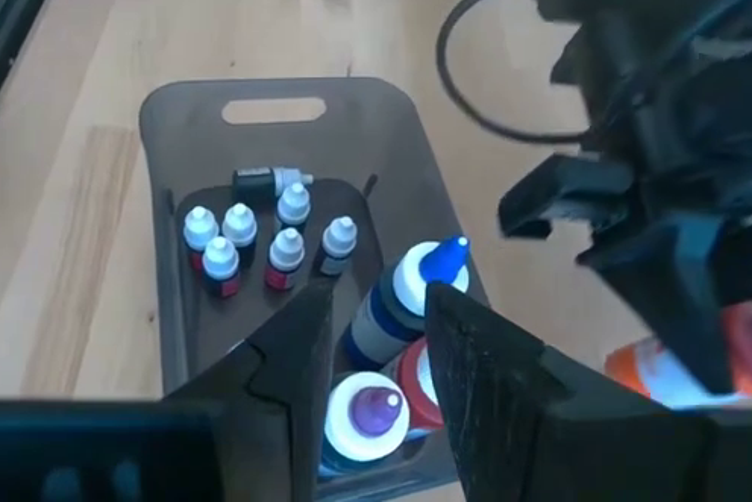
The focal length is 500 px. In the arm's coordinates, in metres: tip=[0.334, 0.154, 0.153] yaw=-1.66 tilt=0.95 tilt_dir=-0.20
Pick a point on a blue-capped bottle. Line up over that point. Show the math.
Blue-capped bottle: pixel (387, 328)
Where the gripper would land: (337, 394)
Offset right in the picture ≈ 0.027 m
Offset up in the picture ≈ 0.038 m
Picture right, in the arm's axes = (cos(yaw), sin(yaw)) = (cos(-1.66), sin(-1.66)) = (-0.089, -0.996)
Picture up, in the arm's axes = (-sin(yaw), cos(yaw)) = (0.996, -0.089)
Move = offset right * picture right + offset up * picture up = 0.027 * (-0.089, -0.996) + 0.038 * (0.996, -0.089) = (0.035, -0.030) m
Goal = tip + move = (0.334, 0.154) + (0.035, -0.030) = (0.369, 0.124) m
Length of the move = sqrt(0.035^2 + (-0.030)^2) = 0.046 m
Already lined up (within 0.02 m)? 0.046 >= 0.02, so no
